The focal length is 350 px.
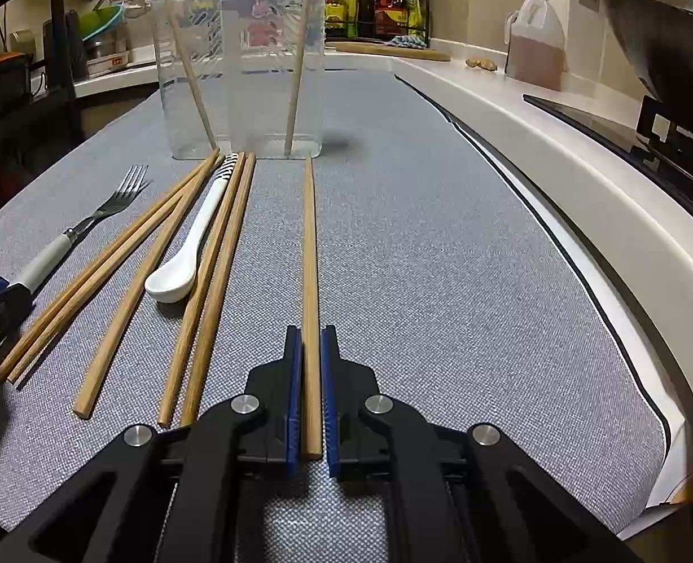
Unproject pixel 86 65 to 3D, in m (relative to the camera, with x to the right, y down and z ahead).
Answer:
(-0.811, -0.678, 0.696)

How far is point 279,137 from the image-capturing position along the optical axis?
26.8cm

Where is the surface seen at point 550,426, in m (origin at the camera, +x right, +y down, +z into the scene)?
(0.079, 0.056, 0.107)

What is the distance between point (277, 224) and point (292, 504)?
0.492 ft

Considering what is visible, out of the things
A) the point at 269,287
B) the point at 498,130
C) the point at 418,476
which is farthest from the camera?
the point at 498,130

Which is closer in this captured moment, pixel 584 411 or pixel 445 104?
pixel 584 411

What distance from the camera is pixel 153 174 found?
0.249 m

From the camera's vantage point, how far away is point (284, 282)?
0.523ft

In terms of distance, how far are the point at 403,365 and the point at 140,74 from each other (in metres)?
0.855

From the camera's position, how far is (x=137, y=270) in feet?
0.497

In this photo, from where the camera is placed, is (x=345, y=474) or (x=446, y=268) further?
(x=446, y=268)

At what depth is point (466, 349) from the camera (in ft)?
0.446

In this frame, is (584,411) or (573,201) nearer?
(584,411)

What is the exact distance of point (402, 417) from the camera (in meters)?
0.077

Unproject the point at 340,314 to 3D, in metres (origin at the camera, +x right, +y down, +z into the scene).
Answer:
(-0.003, 0.014, 0.147)

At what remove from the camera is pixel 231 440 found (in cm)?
6.8

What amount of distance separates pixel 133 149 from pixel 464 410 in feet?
1.232

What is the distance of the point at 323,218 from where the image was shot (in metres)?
0.204

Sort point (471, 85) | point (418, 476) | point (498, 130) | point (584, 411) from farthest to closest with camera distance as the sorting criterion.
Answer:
point (471, 85) → point (498, 130) → point (584, 411) → point (418, 476)

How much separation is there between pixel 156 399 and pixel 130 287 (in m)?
0.064

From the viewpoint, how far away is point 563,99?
1.613 ft

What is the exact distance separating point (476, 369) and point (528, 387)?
0.079ft

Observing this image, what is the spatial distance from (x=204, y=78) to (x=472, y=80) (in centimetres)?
38.6
